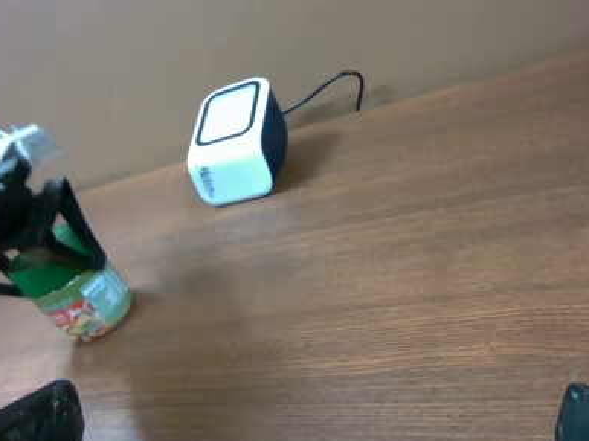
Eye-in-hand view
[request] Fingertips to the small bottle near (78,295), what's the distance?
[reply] Approximately 14.1 in.
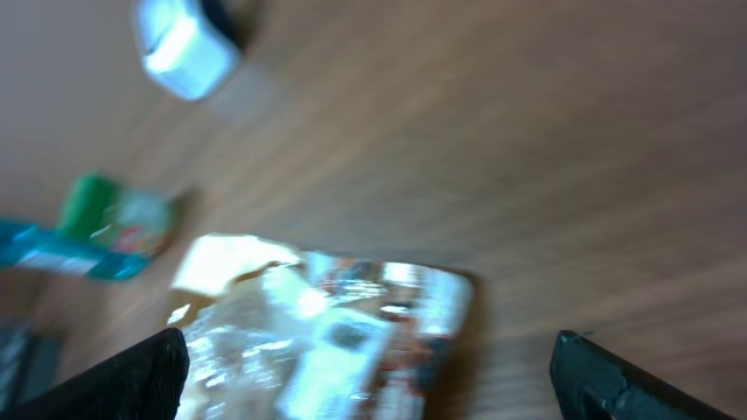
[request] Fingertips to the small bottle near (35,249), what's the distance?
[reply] Approximately 16.4 in.
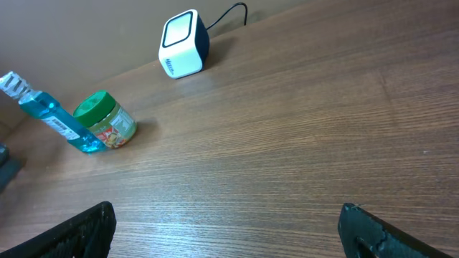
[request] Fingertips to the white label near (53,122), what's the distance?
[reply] Approximately 16.5 in.
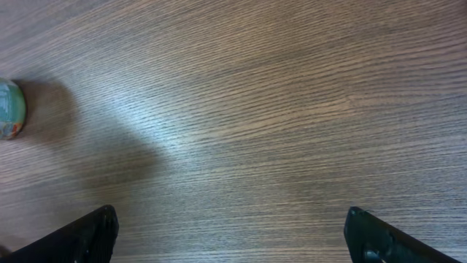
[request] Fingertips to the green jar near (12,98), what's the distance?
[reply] Approximately 10.5 in.
